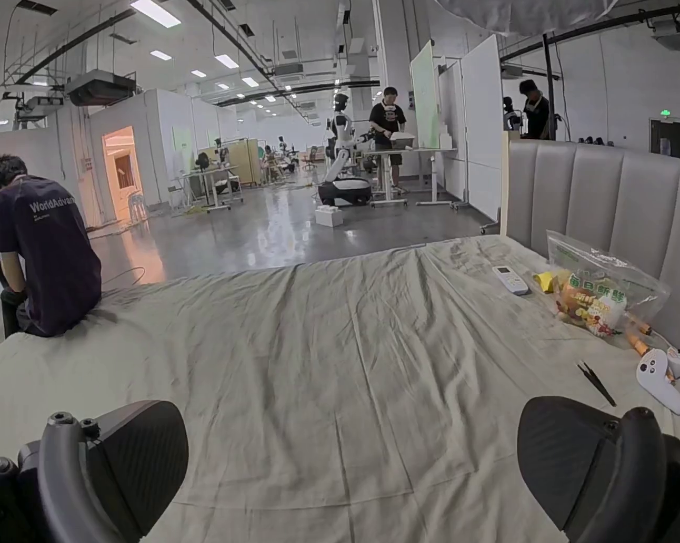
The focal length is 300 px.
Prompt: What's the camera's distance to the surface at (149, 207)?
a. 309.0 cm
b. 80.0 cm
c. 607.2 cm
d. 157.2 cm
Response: c. 607.2 cm

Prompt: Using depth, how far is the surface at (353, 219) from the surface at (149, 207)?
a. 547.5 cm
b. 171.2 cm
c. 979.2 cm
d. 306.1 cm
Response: a. 547.5 cm

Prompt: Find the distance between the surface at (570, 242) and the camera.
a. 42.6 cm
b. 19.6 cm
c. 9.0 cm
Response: a. 42.6 cm

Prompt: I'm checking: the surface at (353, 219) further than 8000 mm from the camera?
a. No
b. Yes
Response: a. No

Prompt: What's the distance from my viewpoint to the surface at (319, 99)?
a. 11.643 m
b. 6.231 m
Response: b. 6.231 m

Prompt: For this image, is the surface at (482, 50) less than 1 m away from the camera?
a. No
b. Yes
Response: a. No

